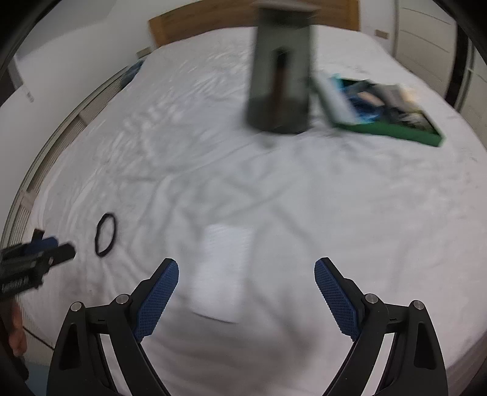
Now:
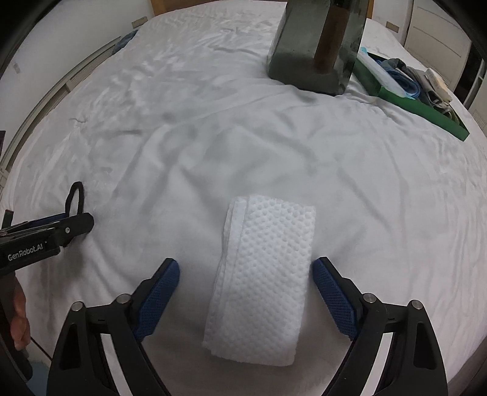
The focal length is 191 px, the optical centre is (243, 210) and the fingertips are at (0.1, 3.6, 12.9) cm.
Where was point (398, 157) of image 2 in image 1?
[338, 184]
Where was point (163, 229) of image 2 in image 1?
[169, 244]
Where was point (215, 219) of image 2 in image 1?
[199, 237]
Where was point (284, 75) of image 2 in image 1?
[258, 122]
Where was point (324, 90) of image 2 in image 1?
[289, 131]
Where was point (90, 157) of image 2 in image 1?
[118, 195]
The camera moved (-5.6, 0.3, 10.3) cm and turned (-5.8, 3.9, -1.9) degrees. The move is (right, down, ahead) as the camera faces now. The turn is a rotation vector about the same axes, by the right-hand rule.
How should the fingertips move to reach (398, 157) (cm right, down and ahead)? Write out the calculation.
In image 1: (338, 184)
Lens distortion: too large to triangulate
Estimated depth ≈ 16.0 cm
Right of the camera ≈ 18.2 cm
Down from the camera ≈ -6.2 cm
From the fingertips = (right, down, depth) - fingertips = (18.2, -6.2, 16.0) - (0.1, 3.6, 12.9) = (18.1, -9.8, 3.1) cm
If I closed now, would that point be between the fingertips? no
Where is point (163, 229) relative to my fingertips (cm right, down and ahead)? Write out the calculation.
In image 1: (169, 244)
Lens distortion: small
Corrected for the turn = (169, 244) rotated by (5.8, -3.9, 1.9) degrees = (154, 222)
Parallax in x = 154 - 163 = -9 px, too small to triangulate
Estimated depth ≈ 14.3 cm
Right of the camera ≈ -6.4 cm
Down from the camera ≈ 1.5 cm
From the fingertips = (right, down, depth) - fingertips = (-6.4, 1.5, 14.3) - (0.1, 3.6, 12.9) = (-6.5, -2.1, 1.4) cm
If I closed now, would that point be between the fingertips? no
